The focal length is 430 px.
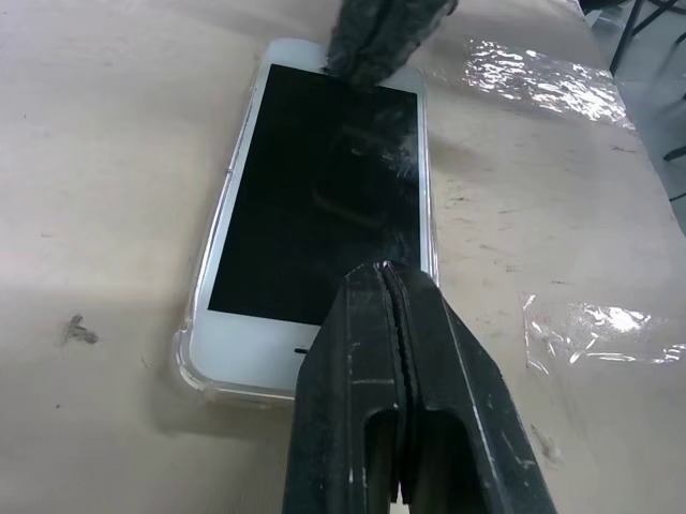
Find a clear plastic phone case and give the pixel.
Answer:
(184, 360)

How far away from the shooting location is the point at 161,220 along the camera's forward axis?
0.355ft

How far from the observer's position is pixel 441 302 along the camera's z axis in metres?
0.073

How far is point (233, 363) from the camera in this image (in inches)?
3.49

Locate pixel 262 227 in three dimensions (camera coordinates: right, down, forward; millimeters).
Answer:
(-21, -8, 108)

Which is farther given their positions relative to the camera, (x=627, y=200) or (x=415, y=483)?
(x=627, y=200)

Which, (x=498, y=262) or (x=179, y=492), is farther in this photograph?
(x=498, y=262)

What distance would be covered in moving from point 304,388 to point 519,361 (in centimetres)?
6.7

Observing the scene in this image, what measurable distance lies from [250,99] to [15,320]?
0.090m

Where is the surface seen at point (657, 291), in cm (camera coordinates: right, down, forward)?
(9.7, 1.0, 12.9)

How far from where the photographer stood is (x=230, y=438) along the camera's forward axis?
0.085 meters

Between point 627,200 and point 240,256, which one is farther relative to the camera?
point 627,200

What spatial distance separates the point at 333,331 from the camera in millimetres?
70

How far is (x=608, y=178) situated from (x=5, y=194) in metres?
0.191

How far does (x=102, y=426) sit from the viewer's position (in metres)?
0.083

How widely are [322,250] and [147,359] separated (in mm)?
47

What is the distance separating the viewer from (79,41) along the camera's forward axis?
13.8 centimetres

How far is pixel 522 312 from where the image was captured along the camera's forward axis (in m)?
0.116
